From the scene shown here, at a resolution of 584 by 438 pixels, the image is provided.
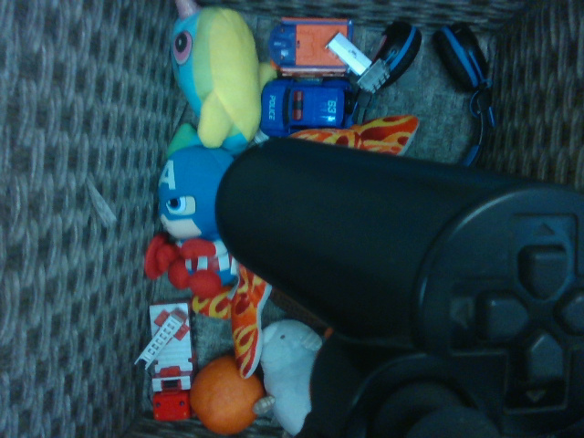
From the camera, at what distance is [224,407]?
0.553m

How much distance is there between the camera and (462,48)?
0.566 metres

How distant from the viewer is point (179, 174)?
535 mm

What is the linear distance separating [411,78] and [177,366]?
0.399 meters

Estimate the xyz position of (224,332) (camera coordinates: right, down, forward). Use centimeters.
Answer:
(-7.8, 13.4, 62.6)

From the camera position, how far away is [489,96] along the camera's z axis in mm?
574

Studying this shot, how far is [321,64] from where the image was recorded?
1.875 ft

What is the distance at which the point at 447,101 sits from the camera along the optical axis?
0.596 metres

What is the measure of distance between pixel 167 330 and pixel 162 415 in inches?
3.53

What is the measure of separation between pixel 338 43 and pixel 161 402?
418 mm

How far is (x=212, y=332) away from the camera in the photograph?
62.6 cm

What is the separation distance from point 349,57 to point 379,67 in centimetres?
3.2

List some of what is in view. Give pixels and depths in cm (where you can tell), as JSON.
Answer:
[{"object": "blue police car", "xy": [306, 104], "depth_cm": 55.7}, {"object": "yellow plush", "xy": [220, 74]}, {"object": "gamepad", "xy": [401, 275]}, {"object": "round orange ball", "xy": [224, 397]}]

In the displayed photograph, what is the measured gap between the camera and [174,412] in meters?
0.592

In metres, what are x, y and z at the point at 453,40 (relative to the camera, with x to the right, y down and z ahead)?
(0.162, -0.176, 0.567)
